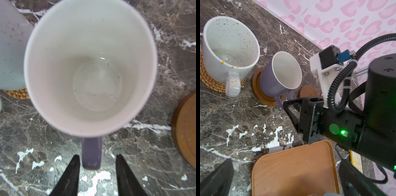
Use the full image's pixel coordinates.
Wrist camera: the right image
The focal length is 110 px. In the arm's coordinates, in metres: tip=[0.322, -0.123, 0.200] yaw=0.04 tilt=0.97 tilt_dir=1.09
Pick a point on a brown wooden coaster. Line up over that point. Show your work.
Brown wooden coaster: at (262, 94)
Spot straight below the gripper: (230, 151)
Gap right in the image ≈ 0.057 m
Gap up in the image ≈ 0.131 m
Image right, in the arm's axes = (cos(yaw), sin(yaw)) = (cos(0.04), sin(0.04)) = (0.999, 0.040)
Image up, in the arm's axes = (-sin(yaw), cos(yaw)) = (-0.040, 0.999)
Move = gap right × image right + gap up × image up = 0.057 × (0.999, 0.040) + 0.131 × (-0.040, 0.999) = (0.052, 0.133) m
New position = tip + move = (0.322, -0.123) + (0.052, 0.133) = (0.374, 0.010) m
Length of the move = √(0.052² + 0.133²) = 0.143 m
Already lined up (within 0.02 m)? 0.143 ≥ 0.02, so no
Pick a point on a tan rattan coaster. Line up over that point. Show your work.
Tan rattan coaster: at (205, 74)
Spot straight below the gripper: (230, 151)
Gap right in the image ≈ -0.072 m
Gap up in the image ≈ 0.144 m
Image right, in the arm's axes = (cos(yaw), sin(yaw)) = (cos(0.04), sin(0.04)) = (0.999, 0.040)
Image up, in the arm's axes = (-sin(yaw), cos(yaw)) = (-0.040, 0.999)
Move = gap right × image right + gap up × image up = -0.072 × (0.999, 0.040) + 0.144 × (-0.040, 0.999) = (-0.078, 0.141) m
New position = tip + move = (0.322, -0.123) + (-0.078, 0.141) = (0.244, 0.018) m
Length of the move = √((-0.078)² + 0.141²) = 0.161 m
Already lined up (within 0.02 m)? 0.161 ≥ 0.02, so no
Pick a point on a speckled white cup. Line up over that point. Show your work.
Speckled white cup: at (229, 49)
Spot straight below the gripper: (230, 151)
Gap right in the image ≈ -0.040 m
Gap up in the image ≈ 0.207 m
Image right, in the arm's axes = (cos(yaw), sin(yaw)) = (cos(0.04), sin(0.04)) = (0.999, 0.040)
Image up, in the arm's axes = (-sin(yaw), cos(yaw)) = (-0.040, 0.999)
Move = gap right × image right + gap up × image up = -0.040 × (0.999, 0.040) + 0.207 × (-0.040, 0.999) = (-0.048, 0.205) m
New position = tip + move = (0.322, -0.123) + (-0.048, 0.205) = (0.274, 0.082) m
Length of the move = √((-0.048)² + 0.205²) = 0.211 m
Already lined up (within 0.02 m)? 0.211 ≥ 0.02, so no
